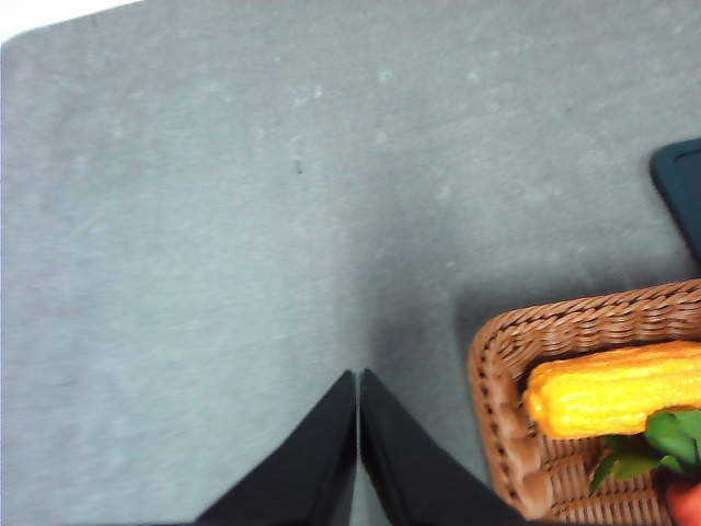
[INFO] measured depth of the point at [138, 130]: 50.8 centimeters.
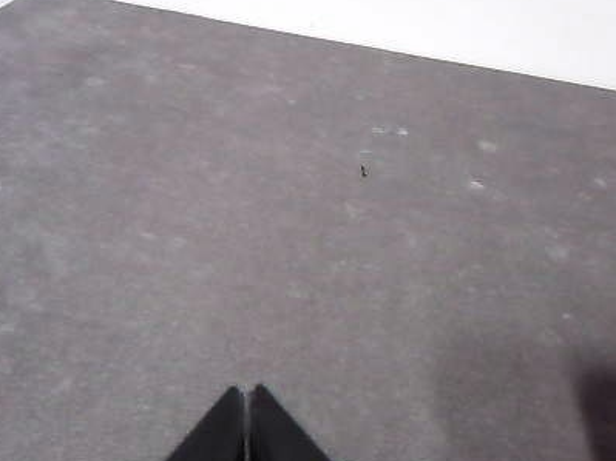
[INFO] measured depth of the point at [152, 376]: 29.2 centimeters.
